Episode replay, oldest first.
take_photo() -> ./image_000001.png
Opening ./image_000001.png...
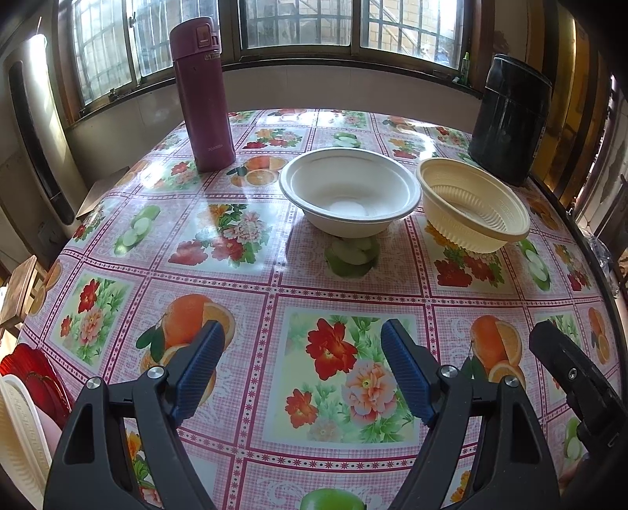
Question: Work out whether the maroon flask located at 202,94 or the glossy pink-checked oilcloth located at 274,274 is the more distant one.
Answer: the maroon flask

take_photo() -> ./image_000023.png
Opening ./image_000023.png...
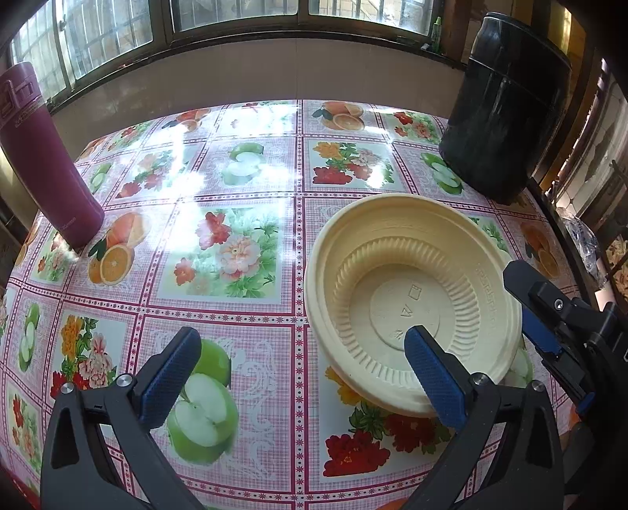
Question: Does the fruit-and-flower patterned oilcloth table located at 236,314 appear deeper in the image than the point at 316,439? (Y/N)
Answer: Y

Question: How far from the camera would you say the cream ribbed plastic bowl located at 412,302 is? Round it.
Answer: 16 cm, roughly.

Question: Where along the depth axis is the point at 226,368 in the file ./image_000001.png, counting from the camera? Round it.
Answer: Estimated at 15 cm.

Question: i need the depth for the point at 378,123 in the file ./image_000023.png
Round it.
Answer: I'd say 32 cm.

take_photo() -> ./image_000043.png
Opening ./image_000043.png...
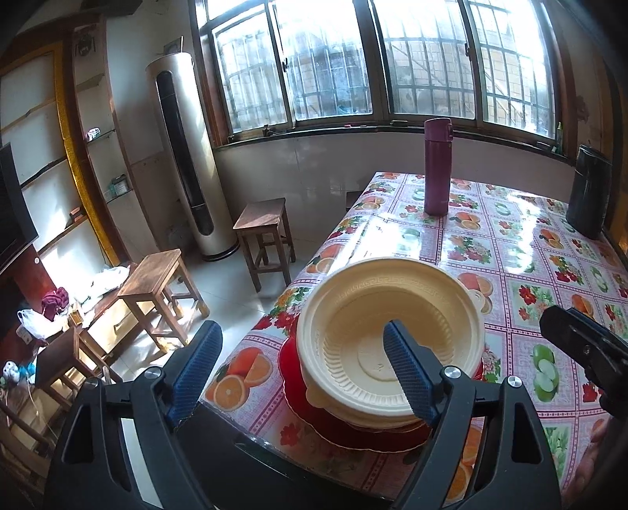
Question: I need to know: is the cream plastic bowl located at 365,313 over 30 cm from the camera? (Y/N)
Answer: N

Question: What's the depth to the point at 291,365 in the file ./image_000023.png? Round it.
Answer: 14 cm or so.

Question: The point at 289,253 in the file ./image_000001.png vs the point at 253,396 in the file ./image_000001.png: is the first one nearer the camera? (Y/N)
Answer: N

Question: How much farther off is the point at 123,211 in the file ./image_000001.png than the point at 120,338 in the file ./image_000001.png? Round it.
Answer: The point at 123,211 in the file ./image_000001.png sits 11 cm further back.

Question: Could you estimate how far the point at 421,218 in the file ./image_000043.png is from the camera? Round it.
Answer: Estimated at 49 cm.

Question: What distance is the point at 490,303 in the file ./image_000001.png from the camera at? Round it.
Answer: Its depth is about 17 cm.

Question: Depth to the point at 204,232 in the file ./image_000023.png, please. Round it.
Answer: Looks like 20 cm.

